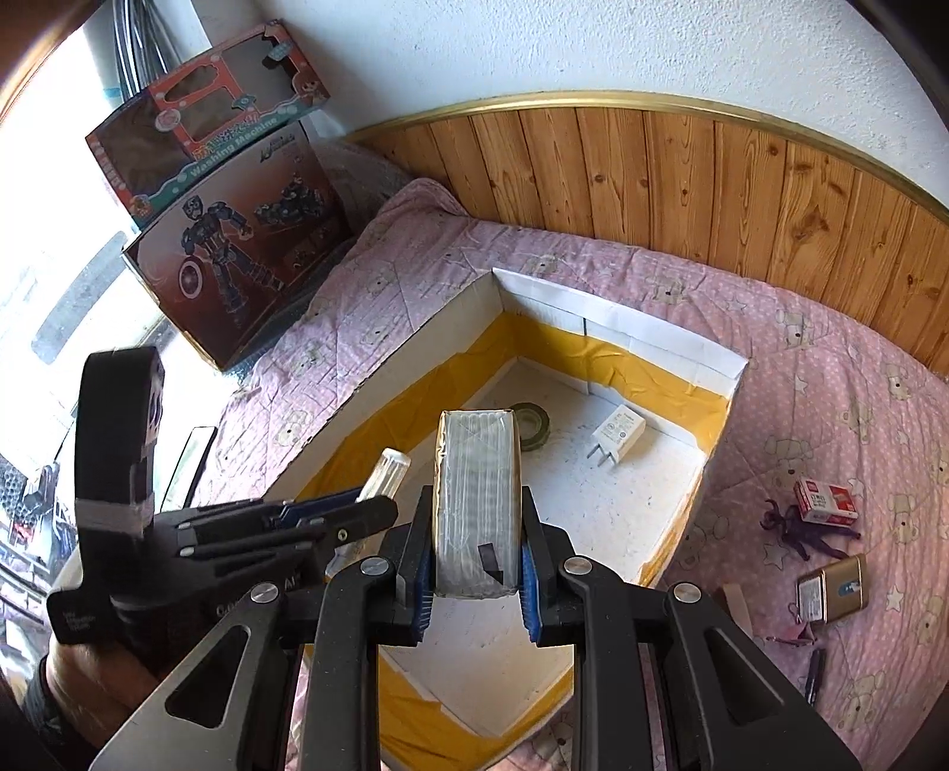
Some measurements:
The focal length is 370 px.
> Moving the box at (617, 350) so it sits at the light tissue pack: farther from the camera, or closer to the camera?
closer
> Is the width of the light tissue pack under 37 mm?
yep
> To head to the light tissue pack, should the box at (617, 350) move down or up in the image?
down
